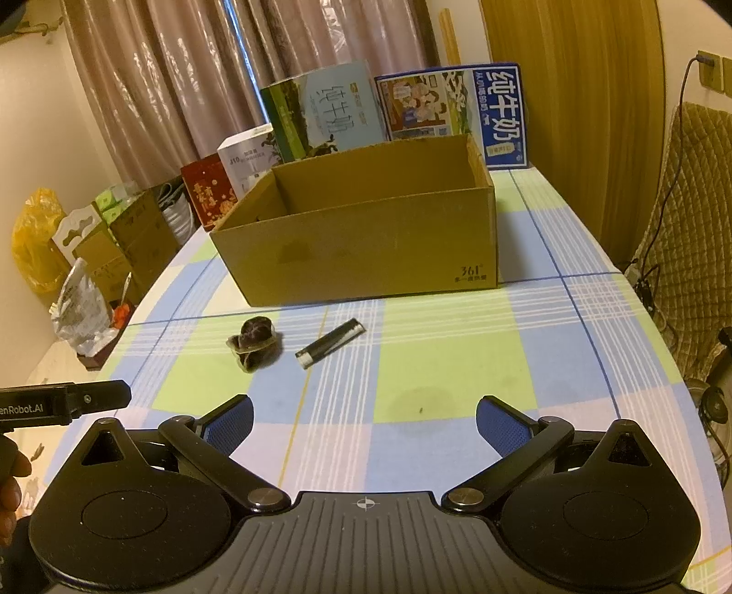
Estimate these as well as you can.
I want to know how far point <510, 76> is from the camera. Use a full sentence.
Looking through the camera, point <510, 76> is about 18.8 in away.
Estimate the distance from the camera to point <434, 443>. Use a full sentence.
Along the camera's viewing axis, point <434, 443> is 10.5 in out.
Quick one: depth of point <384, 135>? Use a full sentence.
The camera depth at point <384, 135> is 23.1 in.
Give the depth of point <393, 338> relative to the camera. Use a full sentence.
From the lens, point <393, 338> is about 14.5 in away.
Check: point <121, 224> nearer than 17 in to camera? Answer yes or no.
no
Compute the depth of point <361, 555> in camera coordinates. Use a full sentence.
Relative to the camera, point <361, 555> sits at a depth of 1.7 in.
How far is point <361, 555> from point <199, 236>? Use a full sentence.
From point <361, 555> to point <199, 236> it is 32.6 in.
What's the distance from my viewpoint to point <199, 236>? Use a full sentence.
Looking through the camera, point <199, 236> is about 29.0 in away.
